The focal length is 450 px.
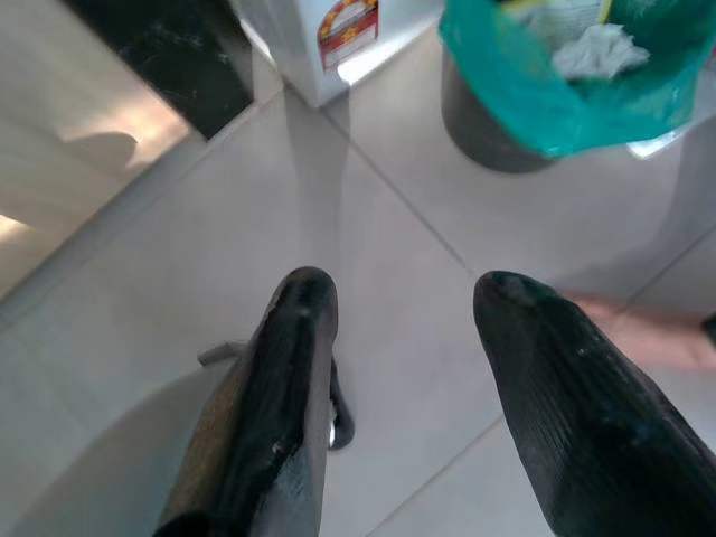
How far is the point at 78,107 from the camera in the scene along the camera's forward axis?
508mm

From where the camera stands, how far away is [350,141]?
0.692m

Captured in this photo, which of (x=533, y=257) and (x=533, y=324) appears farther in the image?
(x=533, y=257)

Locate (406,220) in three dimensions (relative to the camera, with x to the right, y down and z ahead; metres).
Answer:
(0.074, -0.058, 0.672)

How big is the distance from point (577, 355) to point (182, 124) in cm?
68.7

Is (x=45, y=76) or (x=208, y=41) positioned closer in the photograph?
(x=45, y=76)

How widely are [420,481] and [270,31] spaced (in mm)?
609

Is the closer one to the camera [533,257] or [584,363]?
[584,363]

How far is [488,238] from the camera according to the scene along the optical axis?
2.166ft

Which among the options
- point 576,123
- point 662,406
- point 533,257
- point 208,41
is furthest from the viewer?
point 533,257

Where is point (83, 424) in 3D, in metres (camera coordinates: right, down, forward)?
(-0.392, 0.236, 0.644)

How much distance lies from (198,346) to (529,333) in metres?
0.648

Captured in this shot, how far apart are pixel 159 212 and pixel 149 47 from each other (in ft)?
0.848

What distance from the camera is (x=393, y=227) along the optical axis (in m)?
0.671

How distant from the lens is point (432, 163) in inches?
26.83

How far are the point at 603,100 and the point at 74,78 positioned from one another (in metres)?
0.531

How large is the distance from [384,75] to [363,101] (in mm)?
53

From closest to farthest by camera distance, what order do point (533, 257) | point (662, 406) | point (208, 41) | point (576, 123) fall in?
point (662, 406)
point (576, 123)
point (208, 41)
point (533, 257)

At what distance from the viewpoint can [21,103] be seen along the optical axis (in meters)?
0.456

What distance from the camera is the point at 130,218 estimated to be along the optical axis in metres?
0.694

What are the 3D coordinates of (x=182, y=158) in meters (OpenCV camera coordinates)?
(-0.270, -0.158, 0.700)

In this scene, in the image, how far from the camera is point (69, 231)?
66.2 cm

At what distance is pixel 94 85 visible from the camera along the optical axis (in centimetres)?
49.9
